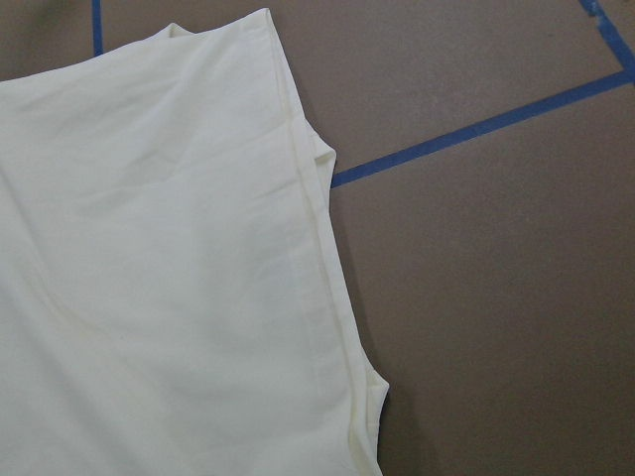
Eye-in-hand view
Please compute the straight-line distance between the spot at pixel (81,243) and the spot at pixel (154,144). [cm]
10.1 cm

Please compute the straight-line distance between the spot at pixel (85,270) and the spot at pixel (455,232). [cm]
28.0 cm

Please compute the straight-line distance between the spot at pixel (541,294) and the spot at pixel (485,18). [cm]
21.1 cm

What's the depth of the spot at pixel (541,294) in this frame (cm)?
26.8 cm

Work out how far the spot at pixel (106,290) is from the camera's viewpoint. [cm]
34.6 cm

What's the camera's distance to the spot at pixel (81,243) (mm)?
372 mm

